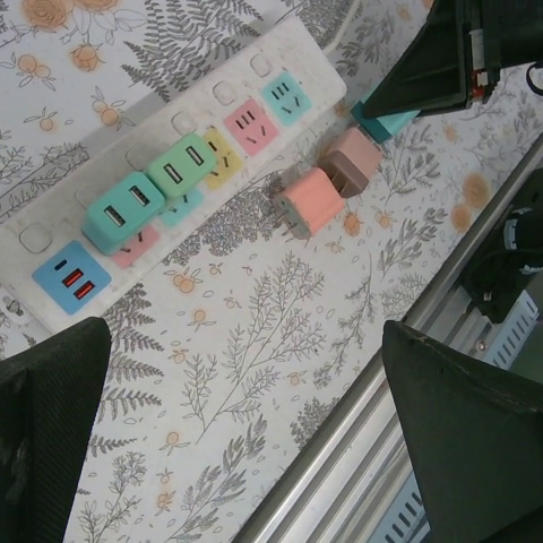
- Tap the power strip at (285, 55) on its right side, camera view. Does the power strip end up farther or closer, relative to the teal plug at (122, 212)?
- closer
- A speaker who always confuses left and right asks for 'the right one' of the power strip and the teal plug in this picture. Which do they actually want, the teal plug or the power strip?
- the teal plug
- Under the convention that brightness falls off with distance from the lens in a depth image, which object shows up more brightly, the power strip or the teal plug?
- the teal plug
